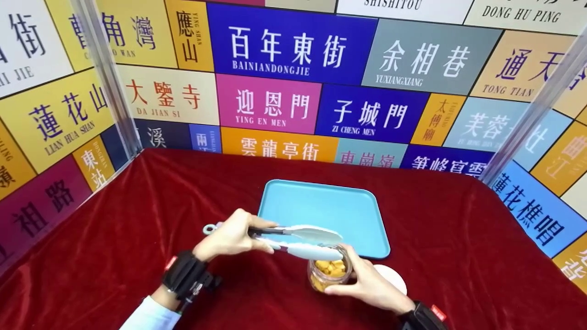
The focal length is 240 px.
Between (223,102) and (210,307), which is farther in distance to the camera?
(223,102)

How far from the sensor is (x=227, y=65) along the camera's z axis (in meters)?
0.652

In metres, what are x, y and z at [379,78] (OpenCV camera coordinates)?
(0.248, -0.244, 0.655)

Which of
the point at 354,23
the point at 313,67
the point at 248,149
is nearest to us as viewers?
the point at 354,23

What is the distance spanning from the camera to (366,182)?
70.9cm

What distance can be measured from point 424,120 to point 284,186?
462 mm

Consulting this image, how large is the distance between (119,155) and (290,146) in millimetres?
552

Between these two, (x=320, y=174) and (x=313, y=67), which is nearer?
(x=313, y=67)

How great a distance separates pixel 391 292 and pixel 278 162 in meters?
0.496

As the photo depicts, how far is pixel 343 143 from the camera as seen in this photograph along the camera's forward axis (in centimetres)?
78.6

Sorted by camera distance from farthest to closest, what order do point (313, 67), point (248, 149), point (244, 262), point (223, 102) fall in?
point (248, 149)
point (223, 102)
point (313, 67)
point (244, 262)

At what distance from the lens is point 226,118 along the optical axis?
749mm

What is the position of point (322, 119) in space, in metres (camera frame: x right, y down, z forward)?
(0.105, -0.152, 0.735)

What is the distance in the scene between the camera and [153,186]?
0.638 m

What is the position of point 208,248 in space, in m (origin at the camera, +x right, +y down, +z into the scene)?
(-0.119, 0.119, 0.364)

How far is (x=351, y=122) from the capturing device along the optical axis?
73.7 centimetres

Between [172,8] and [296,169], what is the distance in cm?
52.1

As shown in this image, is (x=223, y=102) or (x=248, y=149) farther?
(x=248, y=149)

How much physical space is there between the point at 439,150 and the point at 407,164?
10.2 centimetres

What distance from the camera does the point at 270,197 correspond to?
62.2cm

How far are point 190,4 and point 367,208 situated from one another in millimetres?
653

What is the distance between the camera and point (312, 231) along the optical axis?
437mm

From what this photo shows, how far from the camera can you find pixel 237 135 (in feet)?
2.567
